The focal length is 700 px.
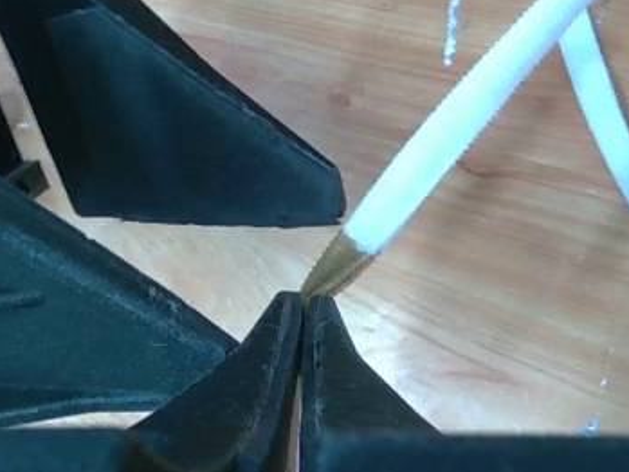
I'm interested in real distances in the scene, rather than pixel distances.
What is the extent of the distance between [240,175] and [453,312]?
0.101 m

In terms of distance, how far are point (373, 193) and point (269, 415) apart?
0.074 m

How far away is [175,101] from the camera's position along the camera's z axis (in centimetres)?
15.7

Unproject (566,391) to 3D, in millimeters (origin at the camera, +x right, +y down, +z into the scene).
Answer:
(77, 47, 211)

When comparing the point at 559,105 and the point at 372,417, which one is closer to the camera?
the point at 372,417

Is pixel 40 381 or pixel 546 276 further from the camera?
pixel 546 276

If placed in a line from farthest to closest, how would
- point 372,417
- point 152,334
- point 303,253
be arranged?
point 303,253 > point 152,334 > point 372,417

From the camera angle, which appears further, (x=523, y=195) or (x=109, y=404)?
(x=523, y=195)

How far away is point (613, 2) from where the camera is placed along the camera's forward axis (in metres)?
0.217

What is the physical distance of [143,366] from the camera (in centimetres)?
11.5

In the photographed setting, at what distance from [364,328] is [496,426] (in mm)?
55

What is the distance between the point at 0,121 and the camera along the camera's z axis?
177 mm

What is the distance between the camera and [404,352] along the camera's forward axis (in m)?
0.238

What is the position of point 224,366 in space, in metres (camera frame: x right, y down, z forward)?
(-0.013, 0.019, 0.102)

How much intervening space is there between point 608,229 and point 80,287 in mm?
162

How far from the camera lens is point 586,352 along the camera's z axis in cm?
20.9

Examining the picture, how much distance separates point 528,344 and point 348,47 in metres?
0.126

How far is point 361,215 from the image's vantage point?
150 millimetres

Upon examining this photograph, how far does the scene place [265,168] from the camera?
6.25 inches

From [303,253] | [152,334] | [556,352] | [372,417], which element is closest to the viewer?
[372,417]

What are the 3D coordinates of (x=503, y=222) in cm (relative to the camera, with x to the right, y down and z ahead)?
(6.2, -0.4, 22.6)

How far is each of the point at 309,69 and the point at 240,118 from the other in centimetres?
12.3

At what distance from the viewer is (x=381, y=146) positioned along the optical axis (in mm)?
251
